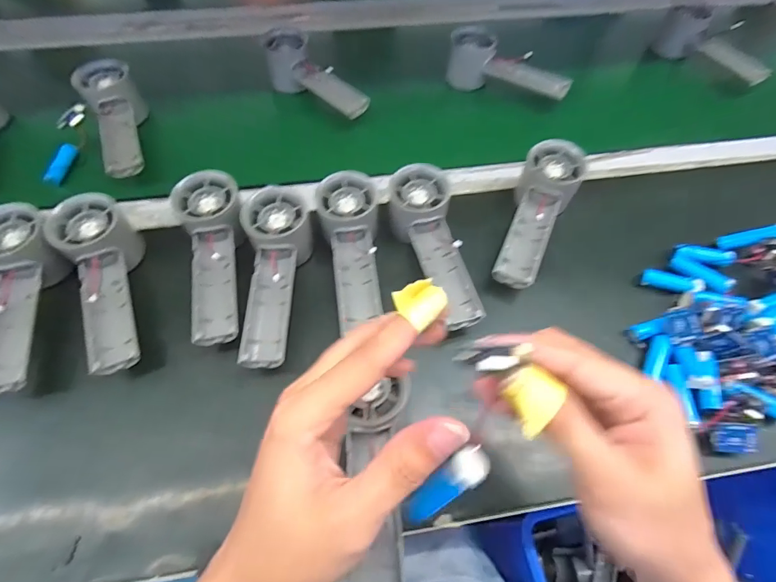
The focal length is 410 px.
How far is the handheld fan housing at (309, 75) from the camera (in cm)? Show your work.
Edge pixels: (267, 32), (355, 119)
Real size ≈ 15.3 cm
Size in pixels = √((355 - 267)² + (119 - 32)²) = 124 px
Distance from the camera = focal length · real size / size in pixels = 410 · 15.3 / 124 = 50.6 cm
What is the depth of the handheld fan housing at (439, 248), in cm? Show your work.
Edge pixels: (408, 164), (455, 331)
Real size ≈ 15.8 cm
Size in pixels = √((455 - 408)² + (331 - 164)²) = 173 px
Distance from the camera = focal length · real size / size in pixels = 410 · 15.8 / 173 = 37.4 cm
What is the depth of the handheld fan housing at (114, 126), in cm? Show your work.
Edge pixels: (95, 60), (138, 174)
Real size ≈ 13.7 cm
Size in pixels = √((138 - 95)² + (174 - 60)²) = 122 px
Distance from the camera = focal length · real size / size in pixels = 410 · 13.7 / 122 = 46.0 cm
